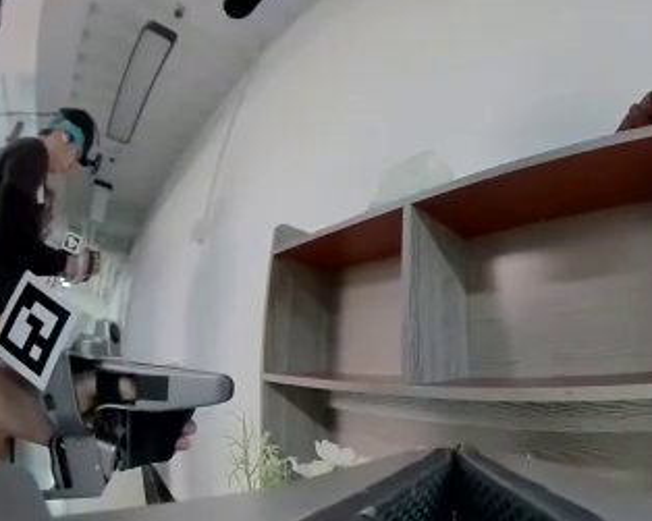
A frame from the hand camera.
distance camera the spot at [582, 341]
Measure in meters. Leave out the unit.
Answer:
0.27
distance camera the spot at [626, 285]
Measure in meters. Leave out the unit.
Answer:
0.24
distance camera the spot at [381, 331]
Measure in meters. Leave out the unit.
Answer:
0.53
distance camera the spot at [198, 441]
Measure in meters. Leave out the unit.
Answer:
1.08
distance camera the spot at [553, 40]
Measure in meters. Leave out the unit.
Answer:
0.38
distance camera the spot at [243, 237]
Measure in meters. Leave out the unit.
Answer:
1.01
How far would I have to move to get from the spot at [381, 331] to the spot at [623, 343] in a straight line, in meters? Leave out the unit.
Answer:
0.38
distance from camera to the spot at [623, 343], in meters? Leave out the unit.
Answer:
0.23
